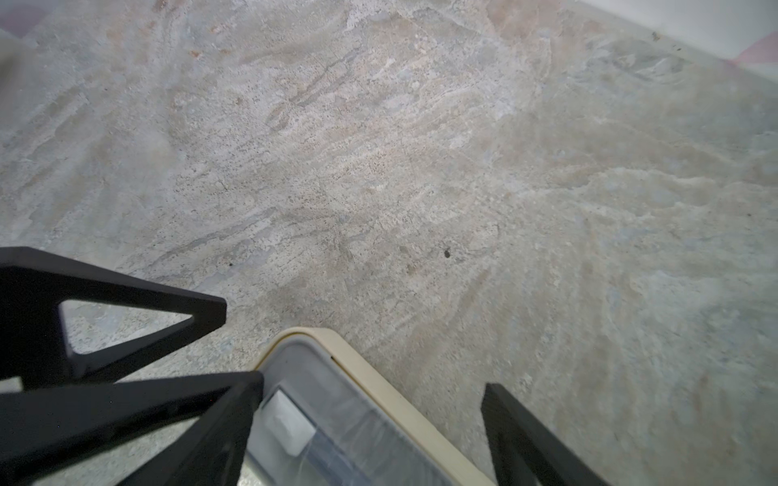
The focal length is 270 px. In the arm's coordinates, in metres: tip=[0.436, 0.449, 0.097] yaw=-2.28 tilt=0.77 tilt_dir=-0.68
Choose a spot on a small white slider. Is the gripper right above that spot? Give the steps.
Small white slider: at (288, 424)
Going straight down, the gripper lands at: (375, 388)
Offset right in the picture ≈ -0.034 m
Offset up in the picture ≈ -0.012 m
Picture right, in the arm's axes = (cos(yaw), sin(yaw)) = (cos(-2.28), sin(-2.28)) = (-0.651, -0.759)
Picture up, in the arm's axes = (-sin(yaw), cos(yaw)) = (0.759, -0.651)
Move = offset right × picture right + offset up × picture up = -0.034 × (-0.651, -0.759) + (-0.012) × (0.759, -0.651) = (0.013, 0.034) m
Goal = tip + move = (0.436, 0.449) + (0.013, 0.034) = (0.449, 0.483) m
Length of the move = √(0.013² + 0.034²) = 0.036 m
Lined up (within 0.02 m)? 0.036 ≥ 0.02, so no
